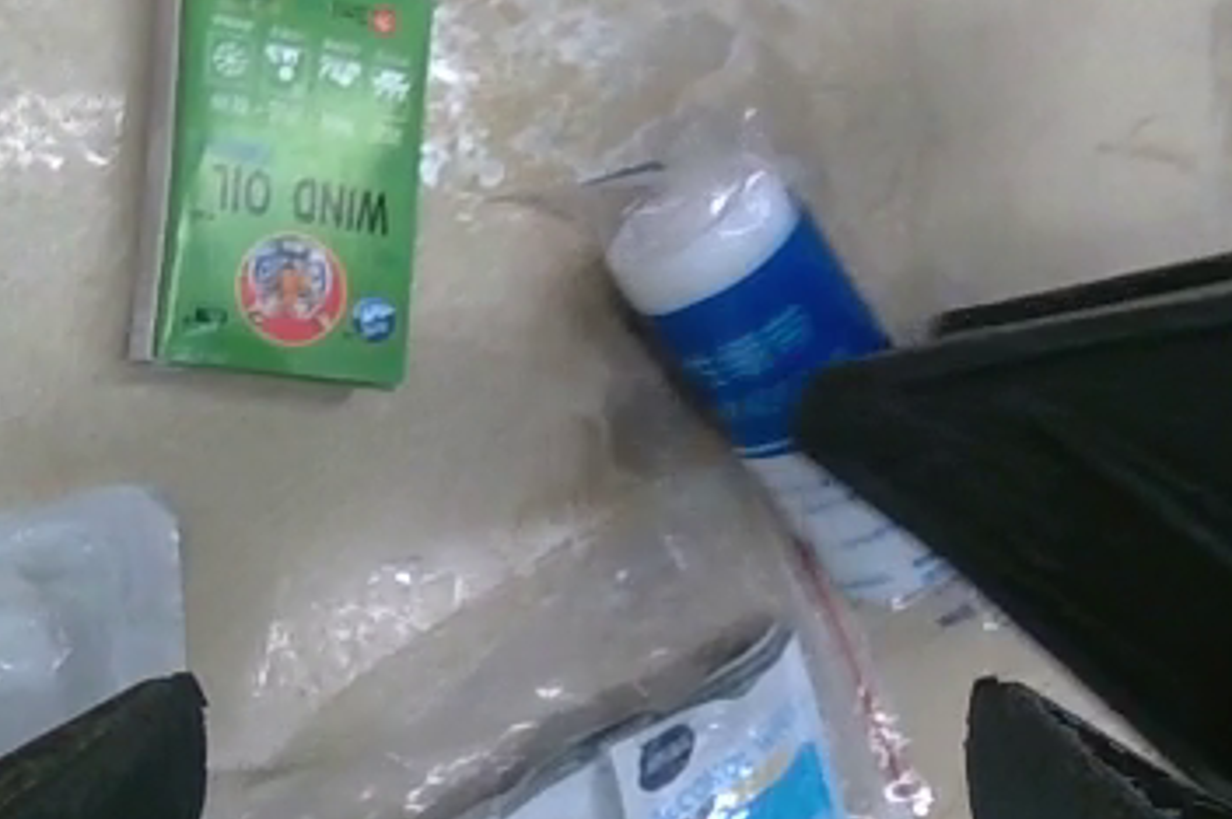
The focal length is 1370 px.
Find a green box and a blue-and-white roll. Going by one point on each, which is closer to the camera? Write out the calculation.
Green box: at (285, 159), depth ≈ 18.4 cm
Blue-and-white roll: at (736, 316), depth ≈ 21.4 cm
Compare the depths: 18.4 < 21.4
Closer: green box
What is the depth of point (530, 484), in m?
0.23
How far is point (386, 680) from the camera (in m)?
0.22
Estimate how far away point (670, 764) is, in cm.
23.6
